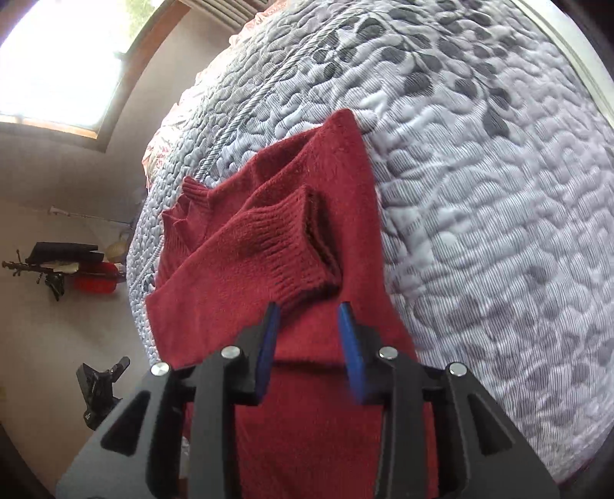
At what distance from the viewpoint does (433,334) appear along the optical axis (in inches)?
5.53

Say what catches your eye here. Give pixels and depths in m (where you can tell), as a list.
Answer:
- ribbed collar (184, 215): 0.308 m
- bright window (65, 58)

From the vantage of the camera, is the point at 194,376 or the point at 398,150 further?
the point at 398,150

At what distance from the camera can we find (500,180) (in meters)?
0.115

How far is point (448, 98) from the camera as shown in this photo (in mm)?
126

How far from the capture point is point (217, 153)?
0.263 m

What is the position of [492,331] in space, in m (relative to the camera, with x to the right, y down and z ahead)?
(0.126, 0.052, 0.116)

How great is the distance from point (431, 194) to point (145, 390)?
0.185 metres

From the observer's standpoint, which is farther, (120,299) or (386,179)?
(120,299)

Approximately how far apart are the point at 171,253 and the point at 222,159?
169mm

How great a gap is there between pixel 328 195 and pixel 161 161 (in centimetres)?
120.4

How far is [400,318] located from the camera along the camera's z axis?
0.494 feet

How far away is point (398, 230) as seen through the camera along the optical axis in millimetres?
155

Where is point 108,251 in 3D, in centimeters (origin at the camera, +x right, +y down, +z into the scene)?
(-211.8, -3.2, 184.0)

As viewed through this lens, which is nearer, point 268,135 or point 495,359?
point 495,359

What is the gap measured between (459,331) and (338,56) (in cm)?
24.6

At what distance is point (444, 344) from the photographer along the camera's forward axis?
0.135 meters

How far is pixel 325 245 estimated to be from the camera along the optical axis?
17.0cm
